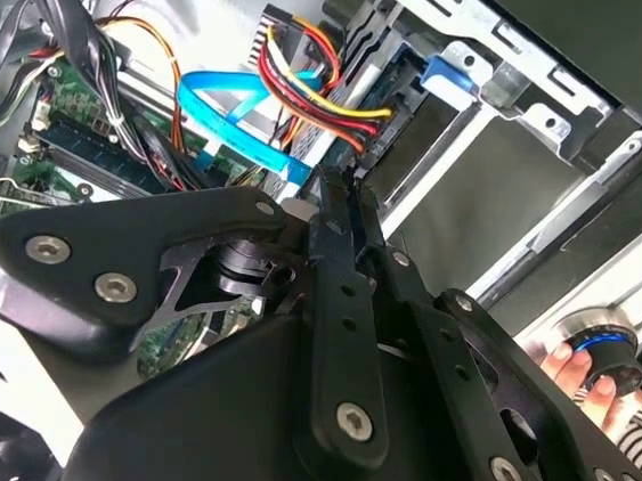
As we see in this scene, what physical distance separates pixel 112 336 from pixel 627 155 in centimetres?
15.7

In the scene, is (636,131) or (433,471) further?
(636,131)

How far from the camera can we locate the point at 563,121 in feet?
0.485

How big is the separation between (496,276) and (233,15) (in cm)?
21.9

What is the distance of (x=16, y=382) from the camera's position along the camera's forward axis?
67 mm

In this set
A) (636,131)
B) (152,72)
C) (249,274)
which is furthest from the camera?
(152,72)

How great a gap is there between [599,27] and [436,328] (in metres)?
0.093

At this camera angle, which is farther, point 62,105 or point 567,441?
point 62,105

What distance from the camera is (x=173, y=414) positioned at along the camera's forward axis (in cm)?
6.0

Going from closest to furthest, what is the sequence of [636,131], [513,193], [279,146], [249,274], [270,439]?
1. [270,439]
2. [249,274]
3. [636,131]
4. [513,193]
5. [279,146]

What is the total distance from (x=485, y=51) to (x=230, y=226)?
0.319 feet

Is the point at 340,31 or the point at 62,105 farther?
the point at 62,105

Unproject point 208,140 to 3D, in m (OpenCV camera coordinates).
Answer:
(-0.066, -0.058, 0.260)

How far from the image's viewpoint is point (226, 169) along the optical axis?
306mm

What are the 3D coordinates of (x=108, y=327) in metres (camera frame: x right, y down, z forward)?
(-0.030, 0.012, 0.064)

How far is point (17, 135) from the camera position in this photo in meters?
0.307

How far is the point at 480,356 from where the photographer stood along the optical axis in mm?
110

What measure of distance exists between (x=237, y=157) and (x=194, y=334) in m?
0.128

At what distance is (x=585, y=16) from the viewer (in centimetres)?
11.8

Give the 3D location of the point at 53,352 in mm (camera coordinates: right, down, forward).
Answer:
(-39, 16, 65)

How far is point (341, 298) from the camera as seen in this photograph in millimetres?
88

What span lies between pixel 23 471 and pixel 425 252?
0.306 meters

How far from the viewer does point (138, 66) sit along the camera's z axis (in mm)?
284
